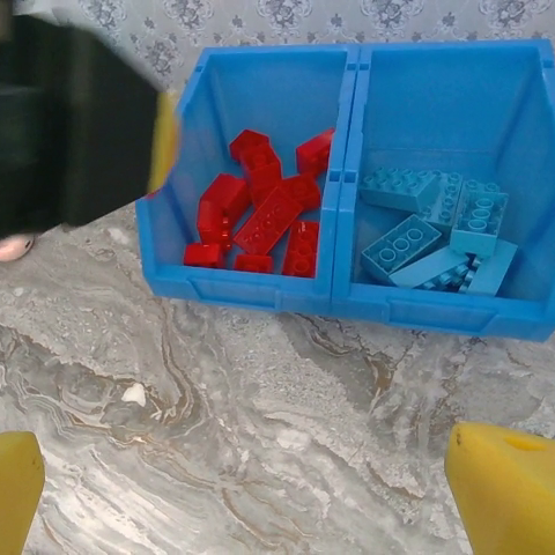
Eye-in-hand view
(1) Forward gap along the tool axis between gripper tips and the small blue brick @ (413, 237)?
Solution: around 30.1 cm
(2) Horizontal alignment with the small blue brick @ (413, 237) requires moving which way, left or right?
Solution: right
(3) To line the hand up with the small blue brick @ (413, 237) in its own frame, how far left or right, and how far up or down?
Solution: right 15.2 cm; down 6.4 cm
